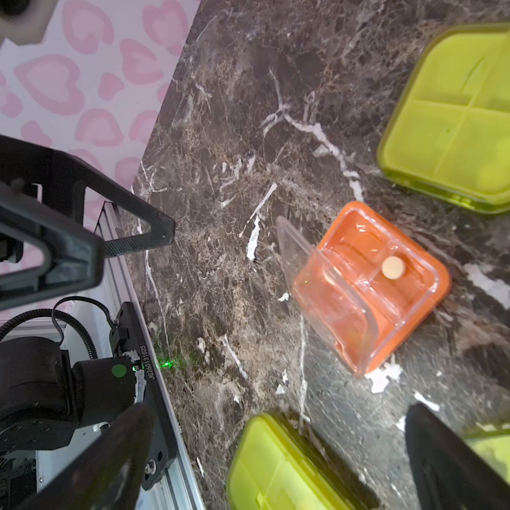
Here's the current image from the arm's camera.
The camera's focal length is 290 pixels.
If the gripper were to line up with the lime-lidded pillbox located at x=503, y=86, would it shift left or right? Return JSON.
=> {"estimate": "right"}
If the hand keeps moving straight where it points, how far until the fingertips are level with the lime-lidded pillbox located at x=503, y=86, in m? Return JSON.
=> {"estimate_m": 0.071}
